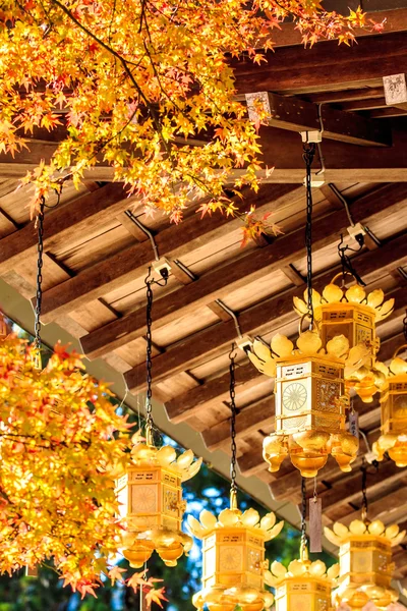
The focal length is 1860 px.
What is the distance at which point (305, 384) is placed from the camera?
7015 mm

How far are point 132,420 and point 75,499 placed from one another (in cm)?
1784

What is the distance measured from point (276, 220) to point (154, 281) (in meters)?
0.82

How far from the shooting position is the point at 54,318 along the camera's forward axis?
9.53m

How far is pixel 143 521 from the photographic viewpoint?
8.08 meters

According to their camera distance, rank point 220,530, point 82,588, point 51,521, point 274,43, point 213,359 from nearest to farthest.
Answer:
point 51,521, point 82,588, point 274,43, point 220,530, point 213,359

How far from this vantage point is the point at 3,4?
16.3 feet

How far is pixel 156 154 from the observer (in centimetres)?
580

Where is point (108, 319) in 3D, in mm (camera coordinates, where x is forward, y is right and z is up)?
(9988, -510, -74)

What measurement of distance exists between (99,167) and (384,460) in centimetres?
587

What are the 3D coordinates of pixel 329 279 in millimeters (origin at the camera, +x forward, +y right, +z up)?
(9699, 655, 135)

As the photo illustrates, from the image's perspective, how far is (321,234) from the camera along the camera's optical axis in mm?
8978

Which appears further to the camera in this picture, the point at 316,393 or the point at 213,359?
the point at 213,359

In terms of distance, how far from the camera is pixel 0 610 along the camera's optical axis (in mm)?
21805

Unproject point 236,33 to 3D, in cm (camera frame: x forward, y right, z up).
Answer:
(571, 10, 83)

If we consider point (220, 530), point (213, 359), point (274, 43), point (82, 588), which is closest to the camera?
point (82, 588)

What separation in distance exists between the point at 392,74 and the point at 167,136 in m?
1.27

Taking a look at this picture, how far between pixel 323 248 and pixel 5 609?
43.4 feet

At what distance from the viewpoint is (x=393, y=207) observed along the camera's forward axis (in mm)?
8833

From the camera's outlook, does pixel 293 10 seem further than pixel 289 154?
No

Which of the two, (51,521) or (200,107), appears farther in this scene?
(200,107)

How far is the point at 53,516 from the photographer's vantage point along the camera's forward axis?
4.60m

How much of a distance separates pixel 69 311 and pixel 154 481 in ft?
5.27
